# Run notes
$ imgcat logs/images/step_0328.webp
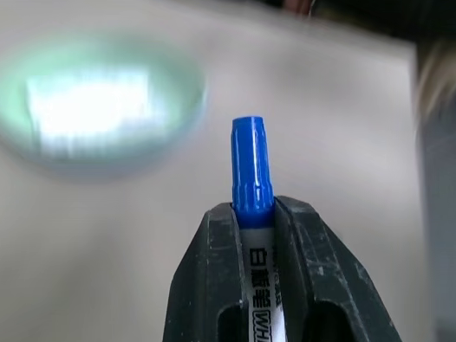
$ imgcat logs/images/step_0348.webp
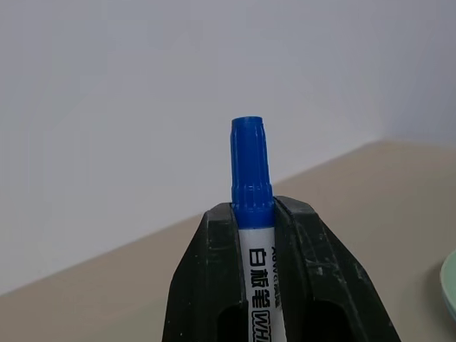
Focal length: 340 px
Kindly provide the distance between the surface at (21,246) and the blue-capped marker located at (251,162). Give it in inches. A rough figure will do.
They're about 20 in apart.

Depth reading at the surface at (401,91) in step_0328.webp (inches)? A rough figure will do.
I'd estimate 16 in.

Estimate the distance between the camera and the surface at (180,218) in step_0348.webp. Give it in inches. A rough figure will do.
I'd estimate 23 in.

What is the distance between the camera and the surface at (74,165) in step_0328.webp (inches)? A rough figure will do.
Looks like 10 in.

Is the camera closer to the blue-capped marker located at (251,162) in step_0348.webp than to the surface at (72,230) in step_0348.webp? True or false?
True.

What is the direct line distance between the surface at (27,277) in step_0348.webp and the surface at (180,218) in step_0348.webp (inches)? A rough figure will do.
Looks like 10 in.

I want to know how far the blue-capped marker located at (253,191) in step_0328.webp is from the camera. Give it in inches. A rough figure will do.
That's 4 in.

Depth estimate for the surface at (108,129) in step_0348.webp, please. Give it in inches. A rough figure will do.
I'd estimate 20 in.

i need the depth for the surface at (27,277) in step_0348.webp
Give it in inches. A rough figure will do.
Roughly 20 in.

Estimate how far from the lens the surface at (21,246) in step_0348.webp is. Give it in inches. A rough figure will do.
The camera is 19 in from the surface at (21,246) in step_0348.webp.

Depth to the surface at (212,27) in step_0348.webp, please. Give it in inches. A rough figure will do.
Its depth is about 21 in.

